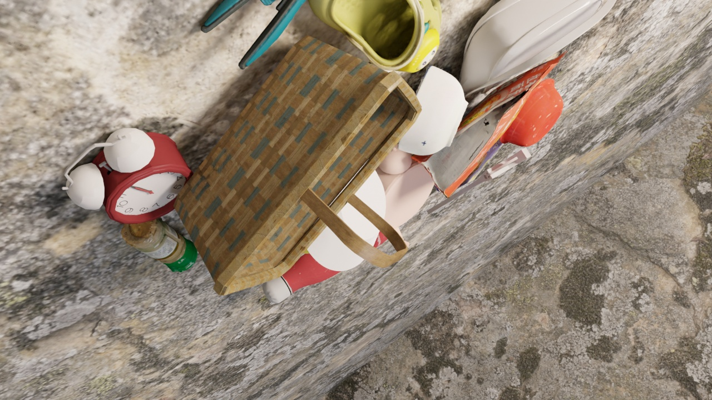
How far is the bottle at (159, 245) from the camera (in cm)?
58.0
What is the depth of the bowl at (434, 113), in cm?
64.9
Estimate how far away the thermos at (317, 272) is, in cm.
86.6
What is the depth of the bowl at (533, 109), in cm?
85.0
